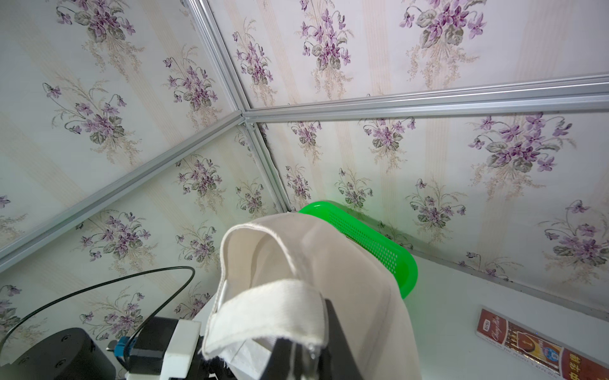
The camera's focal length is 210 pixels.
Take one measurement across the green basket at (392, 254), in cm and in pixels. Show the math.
Physical span ~ 34.5 cm
Edge pixels: (318, 201), (415, 283)
Span in the image = sqrt((415 - 318)**2 + (283 - 201)**2) = 127 px
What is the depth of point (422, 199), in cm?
51.1
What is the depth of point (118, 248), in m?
0.515
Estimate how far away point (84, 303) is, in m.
0.482
